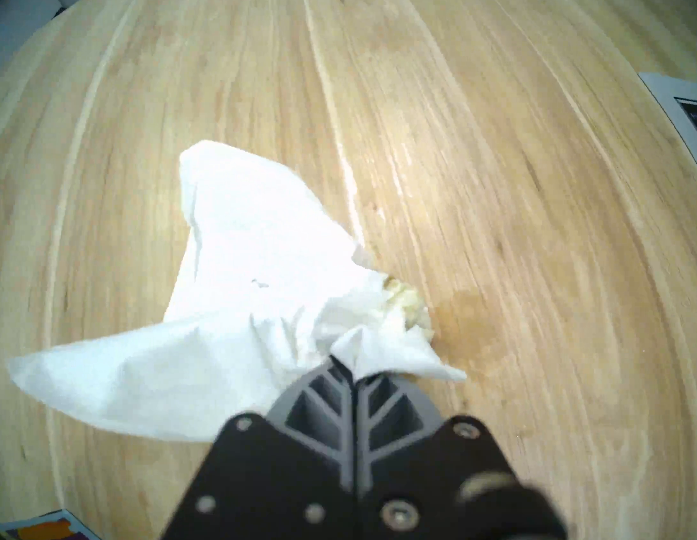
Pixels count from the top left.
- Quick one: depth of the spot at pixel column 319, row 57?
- Its depth is about 217 mm.
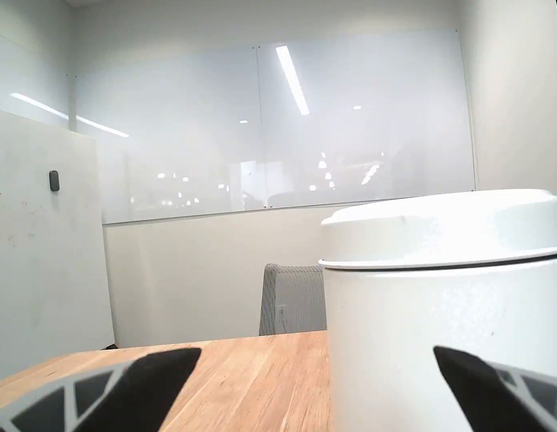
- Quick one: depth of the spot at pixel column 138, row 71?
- Its depth is about 3100 mm.
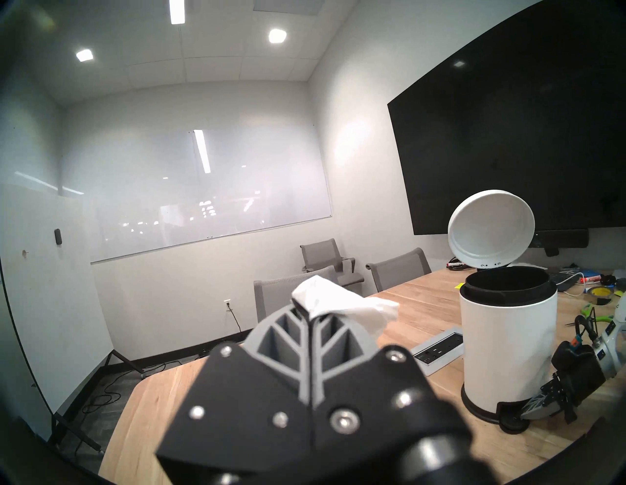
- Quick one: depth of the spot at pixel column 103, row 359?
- Its depth is about 1804 mm.
